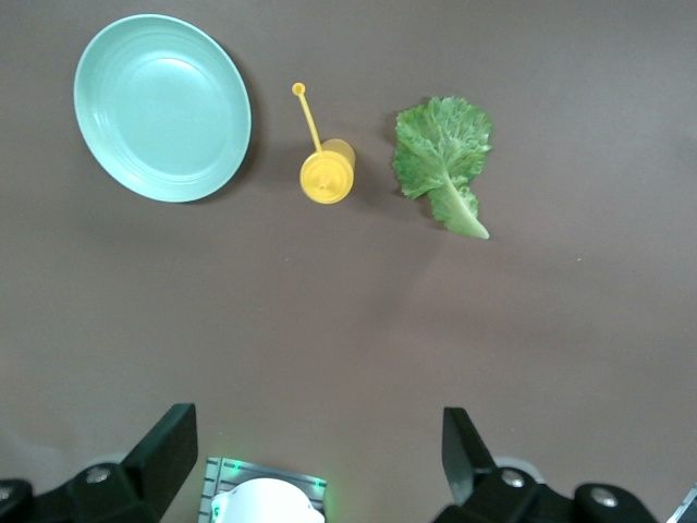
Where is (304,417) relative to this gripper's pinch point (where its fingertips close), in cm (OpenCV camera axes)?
(-6.1, 17.5, 47.7)

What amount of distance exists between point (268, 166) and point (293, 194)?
0.04 metres

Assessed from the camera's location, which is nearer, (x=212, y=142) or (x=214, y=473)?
(x=212, y=142)

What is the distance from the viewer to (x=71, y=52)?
18.65 inches

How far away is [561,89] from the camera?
47.5 centimetres

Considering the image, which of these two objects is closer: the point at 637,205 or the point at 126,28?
the point at 126,28

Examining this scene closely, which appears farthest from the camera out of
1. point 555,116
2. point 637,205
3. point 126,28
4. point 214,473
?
point 214,473

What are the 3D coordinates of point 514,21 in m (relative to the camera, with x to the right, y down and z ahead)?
(0.177, -0.263, 0.453)

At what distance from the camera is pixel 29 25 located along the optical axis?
0.47 m

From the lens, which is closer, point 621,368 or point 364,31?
point 364,31

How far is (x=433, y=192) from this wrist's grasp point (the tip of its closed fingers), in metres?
0.38

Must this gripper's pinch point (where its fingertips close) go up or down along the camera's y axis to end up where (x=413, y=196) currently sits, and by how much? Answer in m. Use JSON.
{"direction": "up", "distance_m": 0.140}

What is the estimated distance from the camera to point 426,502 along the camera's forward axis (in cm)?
69.4

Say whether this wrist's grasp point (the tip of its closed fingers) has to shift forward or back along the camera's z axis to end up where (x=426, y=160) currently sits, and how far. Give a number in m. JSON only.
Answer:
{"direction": "forward", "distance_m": 0.325}

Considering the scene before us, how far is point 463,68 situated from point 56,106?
0.48 metres

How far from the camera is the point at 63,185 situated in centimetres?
52.7

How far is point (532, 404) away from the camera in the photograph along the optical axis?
62.2 cm

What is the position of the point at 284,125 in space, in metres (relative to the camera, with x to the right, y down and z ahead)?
(-0.078, -0.162, 0.495)

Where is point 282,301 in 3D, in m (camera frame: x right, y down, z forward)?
(-0.093, 0.051, 0.574)

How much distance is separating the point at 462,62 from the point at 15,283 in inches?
25.49

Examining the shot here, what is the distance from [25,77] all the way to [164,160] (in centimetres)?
17.9

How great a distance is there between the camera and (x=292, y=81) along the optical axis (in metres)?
0.48

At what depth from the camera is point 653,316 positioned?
1.868 feet

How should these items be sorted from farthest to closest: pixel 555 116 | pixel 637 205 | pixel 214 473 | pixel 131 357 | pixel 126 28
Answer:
pixel 214 473, pixel 131 357, pixel 637 205, pixel 555 116, pixel 126 28

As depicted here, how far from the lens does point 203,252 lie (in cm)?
55.3

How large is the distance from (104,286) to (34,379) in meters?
0.21

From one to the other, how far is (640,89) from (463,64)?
0.672 ft
